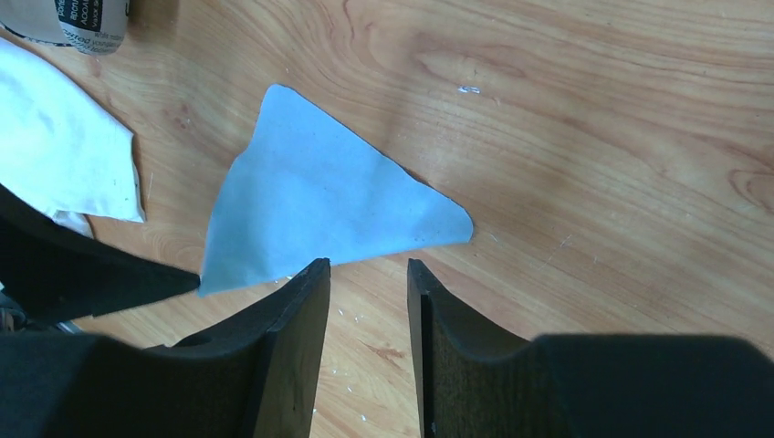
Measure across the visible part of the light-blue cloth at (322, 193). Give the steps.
Real size ≈ 9.2 cm
Opposite edges: (303, 98), (337, 263)
Size in the image = sqrt((337 - 303)^2 + (263 - 98)^2) = 168 px
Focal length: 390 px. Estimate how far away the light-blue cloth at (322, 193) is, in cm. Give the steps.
Depth = focal length * real size / size in the image = 390 * 9.2 / 168 = 21.4 cm
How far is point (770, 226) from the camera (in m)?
0.134
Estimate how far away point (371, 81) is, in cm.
18.5
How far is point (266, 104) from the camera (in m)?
0.215
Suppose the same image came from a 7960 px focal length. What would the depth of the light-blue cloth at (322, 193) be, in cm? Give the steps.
Depth = focal length * real size / size in the image = 7960 * 9.2 / 168 = 435.9 cm
